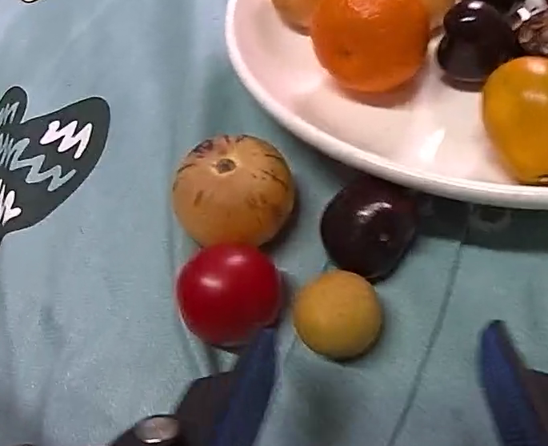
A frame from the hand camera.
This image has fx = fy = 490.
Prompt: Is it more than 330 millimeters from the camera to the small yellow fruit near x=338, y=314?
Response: no

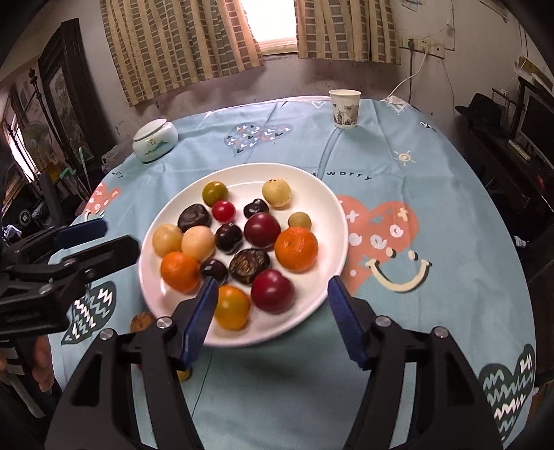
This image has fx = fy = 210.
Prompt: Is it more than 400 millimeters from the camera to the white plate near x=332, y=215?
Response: no

